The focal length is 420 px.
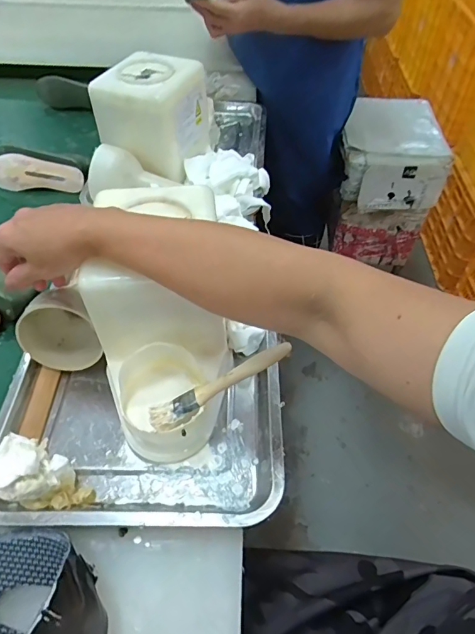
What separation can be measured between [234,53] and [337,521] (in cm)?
119.1

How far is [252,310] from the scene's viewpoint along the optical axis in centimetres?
33.1

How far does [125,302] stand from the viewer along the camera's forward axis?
1.284 ft

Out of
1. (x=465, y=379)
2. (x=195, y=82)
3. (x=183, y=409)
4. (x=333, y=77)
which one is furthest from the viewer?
(x=333, y=77)

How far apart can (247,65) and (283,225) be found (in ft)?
1.709

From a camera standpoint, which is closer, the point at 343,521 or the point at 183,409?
the point at 183,409

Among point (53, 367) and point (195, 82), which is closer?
point (53, 367)

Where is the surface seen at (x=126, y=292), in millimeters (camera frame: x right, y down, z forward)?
(-101, -22, 383)

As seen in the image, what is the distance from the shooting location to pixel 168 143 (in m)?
0.641

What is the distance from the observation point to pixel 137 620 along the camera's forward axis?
1.149ft

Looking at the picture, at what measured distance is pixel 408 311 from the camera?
255mm

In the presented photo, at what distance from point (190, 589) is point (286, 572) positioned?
0.173 meters

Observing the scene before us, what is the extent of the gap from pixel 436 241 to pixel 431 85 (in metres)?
0.675

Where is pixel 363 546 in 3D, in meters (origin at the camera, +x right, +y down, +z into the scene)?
(0.329, 0.601, 1.091)

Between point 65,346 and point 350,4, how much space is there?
780 millimetres

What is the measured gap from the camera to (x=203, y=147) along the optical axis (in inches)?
28.45

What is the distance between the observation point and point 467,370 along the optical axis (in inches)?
8.45

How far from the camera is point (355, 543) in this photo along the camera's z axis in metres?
1.094

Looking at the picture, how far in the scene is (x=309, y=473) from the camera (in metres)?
1.201

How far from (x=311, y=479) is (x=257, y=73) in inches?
41.21

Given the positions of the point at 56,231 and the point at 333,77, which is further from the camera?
the point at 333,77

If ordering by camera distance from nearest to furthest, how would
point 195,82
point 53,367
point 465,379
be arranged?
point 465,379, point 53,367, point 195,82

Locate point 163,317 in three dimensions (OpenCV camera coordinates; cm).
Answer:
(-7.3, 0.0, 41.2)
